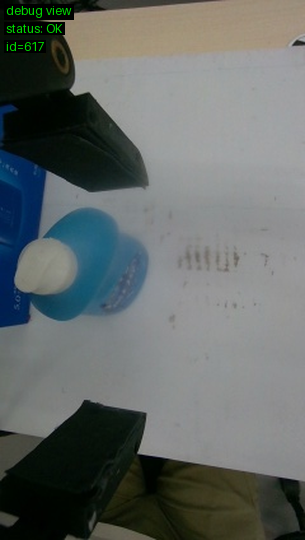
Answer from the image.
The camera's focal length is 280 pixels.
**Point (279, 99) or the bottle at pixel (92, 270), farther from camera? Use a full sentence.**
Measured from the camera, the farther of point (279, 99) and the bottle at pixel (92, 270) is point (279, 99).

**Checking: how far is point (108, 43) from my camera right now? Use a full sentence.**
The distance from the camera to point (108, 43) comes out to 381 mm.

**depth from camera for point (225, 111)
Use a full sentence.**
Seen from the camera, point (225, 111) lies at a depth of 346 mm.

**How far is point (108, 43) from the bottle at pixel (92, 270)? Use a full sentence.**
The bottle at pixel (92, 270) lies at a distance from point (108, 43) of about 373 mm.

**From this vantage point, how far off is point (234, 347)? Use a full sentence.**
The distance from the camera to point (234, 347) comes out to 320 mm.

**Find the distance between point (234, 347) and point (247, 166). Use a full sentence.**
A straight line from point (234, 347) to point (247, 166) would be 218 mm long.

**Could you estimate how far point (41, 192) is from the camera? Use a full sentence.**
The photo places point (41, 192) at a depth of 361 mm.

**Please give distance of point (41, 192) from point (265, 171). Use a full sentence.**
Measured point to point, point (41, 192) and point (265, 171) are 284 mm apart.

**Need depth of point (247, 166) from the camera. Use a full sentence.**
From where the picture was taken, point (247, 166) is about 336 mm away.

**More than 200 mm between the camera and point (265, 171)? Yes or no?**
yes

